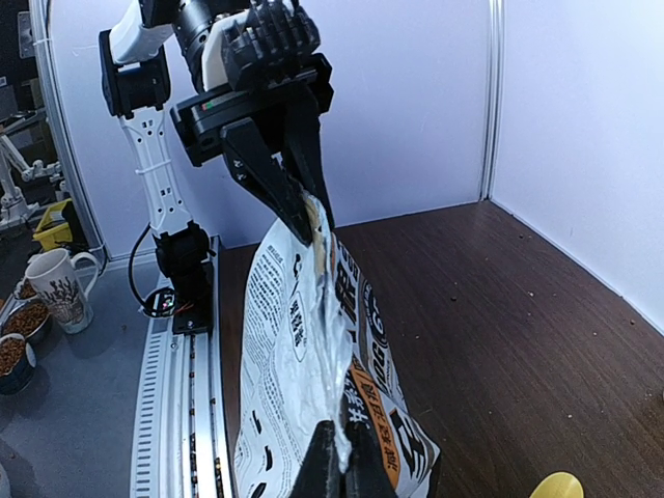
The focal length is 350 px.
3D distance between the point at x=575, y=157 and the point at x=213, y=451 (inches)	32.3
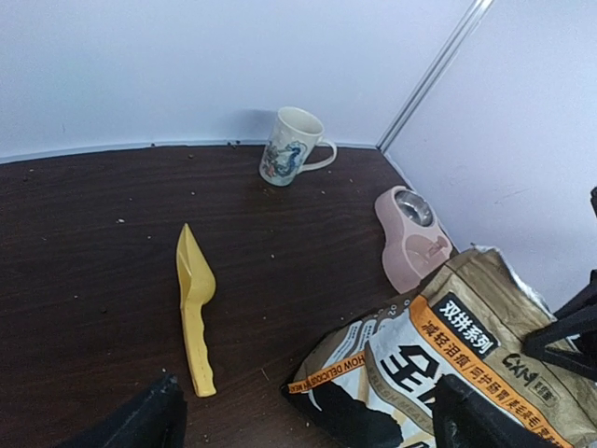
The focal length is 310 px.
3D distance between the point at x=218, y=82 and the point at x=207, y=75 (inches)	1.2
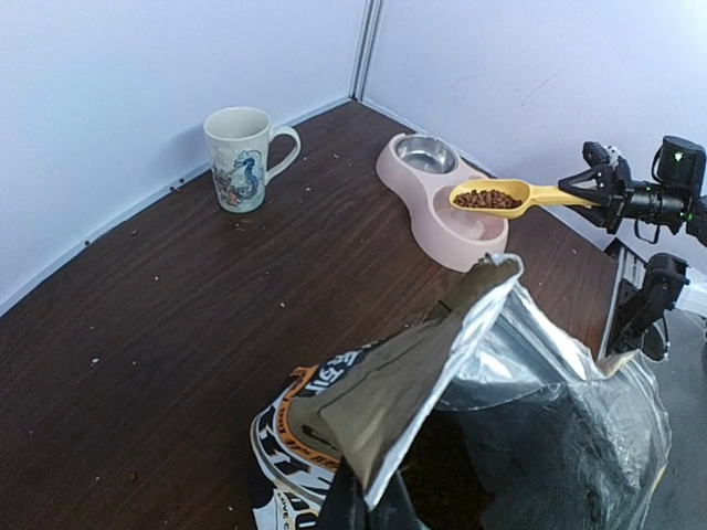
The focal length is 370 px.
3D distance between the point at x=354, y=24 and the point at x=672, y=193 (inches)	27.6
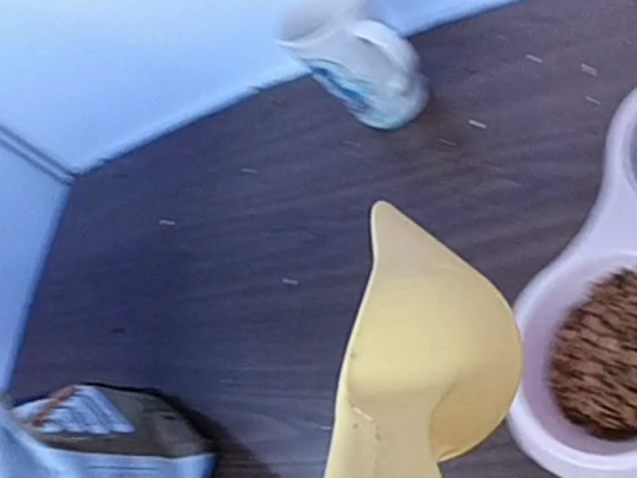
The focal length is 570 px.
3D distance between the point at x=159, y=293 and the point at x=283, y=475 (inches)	11.7
